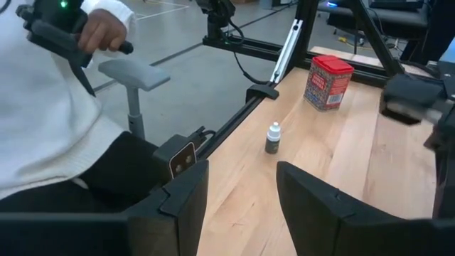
Q: does the gripper need to shift right to line up with the small dark bottle at pixel 273,139
Answer in JSON.
A: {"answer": true}
Q: Give the lateral move that would center the gripper on the red carton at pixel 328,83. Use cm. Answer in JSON. Positive means left.
A: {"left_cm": -16.2}
Q: Given the gripper's current pointing direction, how far ahead of the fingertips is the red carton at pixel 328,83 (cm)? Answer in JSON.
A: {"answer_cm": 29.4}
